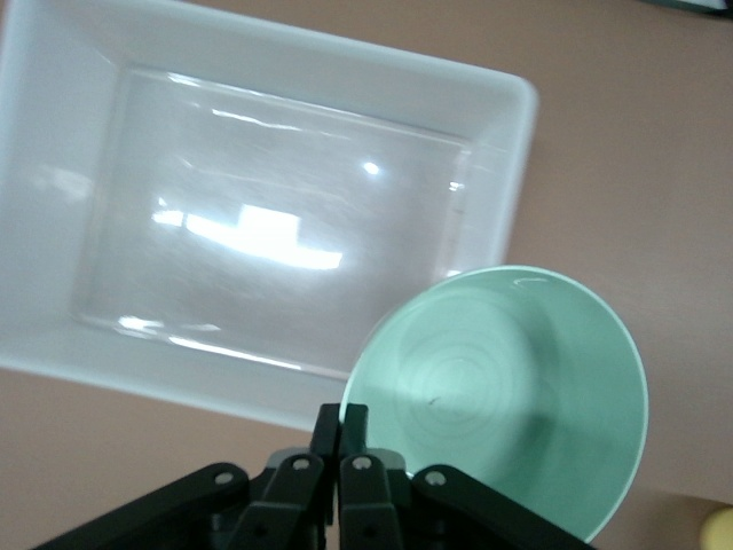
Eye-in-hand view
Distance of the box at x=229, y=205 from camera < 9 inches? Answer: nope
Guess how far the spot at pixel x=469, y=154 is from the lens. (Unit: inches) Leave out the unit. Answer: 14.4
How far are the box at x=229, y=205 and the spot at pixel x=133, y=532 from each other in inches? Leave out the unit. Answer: 12.0
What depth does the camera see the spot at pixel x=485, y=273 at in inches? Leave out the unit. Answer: 6.6
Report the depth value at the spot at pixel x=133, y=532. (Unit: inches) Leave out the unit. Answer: 3.6
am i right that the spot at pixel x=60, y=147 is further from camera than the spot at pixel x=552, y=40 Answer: nope
